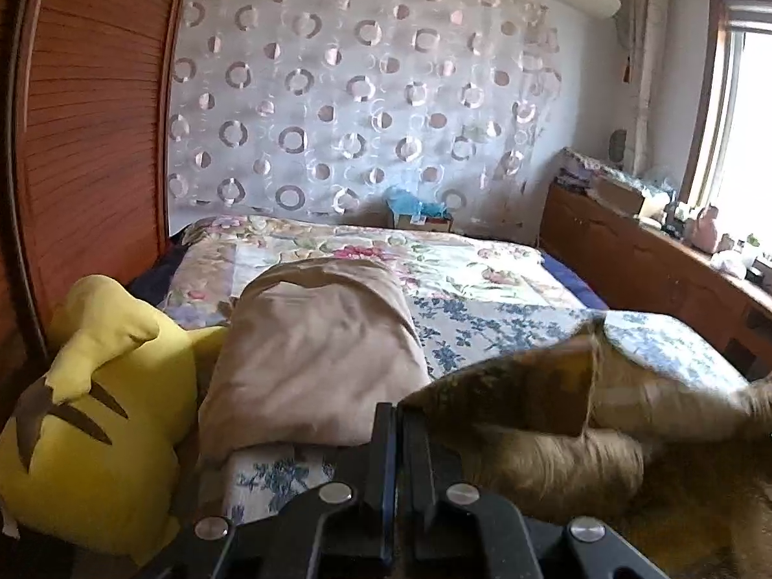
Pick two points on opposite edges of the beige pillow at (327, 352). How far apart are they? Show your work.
Actual size ≈ 16.7 cm
Edge pixels: (216, 365), (418, 342)
Size in the image = sqrt((418 - 216)^2 + (365 - 342)^2) = 203 px
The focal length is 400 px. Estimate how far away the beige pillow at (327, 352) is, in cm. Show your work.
Depth = focal length * actual size / size in the image = 400 * 16.7 / 203 = 32.9 cm
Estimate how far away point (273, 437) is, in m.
0.243
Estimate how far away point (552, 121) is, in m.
2.067
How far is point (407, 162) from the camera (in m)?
2.051
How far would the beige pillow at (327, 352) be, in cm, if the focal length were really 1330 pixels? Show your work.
Depth = focal length * actual size / size in the image = 1330 * 16.7 / 203 = 109.4 cm
